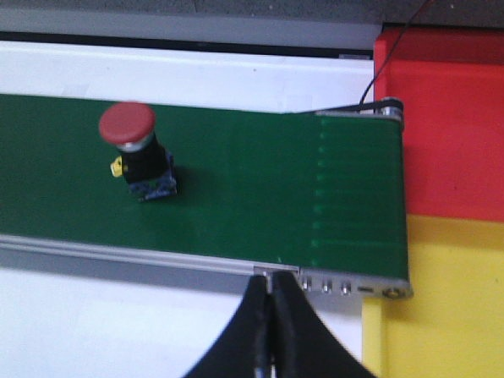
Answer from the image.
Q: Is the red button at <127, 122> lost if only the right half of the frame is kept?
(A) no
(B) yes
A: B
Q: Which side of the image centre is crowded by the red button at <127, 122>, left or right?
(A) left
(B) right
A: A
